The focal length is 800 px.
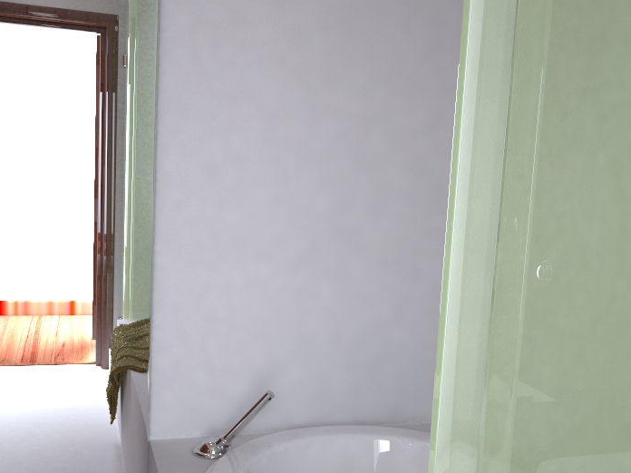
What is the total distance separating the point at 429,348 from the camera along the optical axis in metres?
2.56

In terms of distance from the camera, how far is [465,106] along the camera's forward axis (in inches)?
21.7

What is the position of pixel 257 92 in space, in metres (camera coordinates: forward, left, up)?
(2.32, 0.16, 0.41)

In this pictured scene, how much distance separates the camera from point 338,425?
7.96 feet

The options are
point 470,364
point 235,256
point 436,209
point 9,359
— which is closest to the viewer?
point 470,364

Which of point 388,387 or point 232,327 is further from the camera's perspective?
point 388,387

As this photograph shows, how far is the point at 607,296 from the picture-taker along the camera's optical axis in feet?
1.44

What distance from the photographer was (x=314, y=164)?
2386 millimetres

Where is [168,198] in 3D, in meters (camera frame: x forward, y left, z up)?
(2.28, 0.41, 0.10)

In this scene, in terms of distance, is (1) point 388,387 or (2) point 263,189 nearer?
(2) point 263,189

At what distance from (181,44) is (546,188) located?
188 cm

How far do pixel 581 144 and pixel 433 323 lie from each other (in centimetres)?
212

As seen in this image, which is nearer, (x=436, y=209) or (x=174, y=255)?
(x=174, y=255)

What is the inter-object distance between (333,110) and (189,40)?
1.47 feet

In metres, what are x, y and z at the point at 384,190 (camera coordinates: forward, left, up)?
(2.46, -0.21, 0.14)

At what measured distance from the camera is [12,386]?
2.19m

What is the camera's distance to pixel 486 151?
56cm

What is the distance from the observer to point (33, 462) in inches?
87.7

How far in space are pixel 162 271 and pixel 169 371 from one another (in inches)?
11.4

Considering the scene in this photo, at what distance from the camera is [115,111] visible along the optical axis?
2.19 metres

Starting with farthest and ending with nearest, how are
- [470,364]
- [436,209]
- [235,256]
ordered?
[436,209], [235,256], [470,364]

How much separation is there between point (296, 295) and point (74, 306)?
62 centimetres

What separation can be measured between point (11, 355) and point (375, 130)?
1.20m
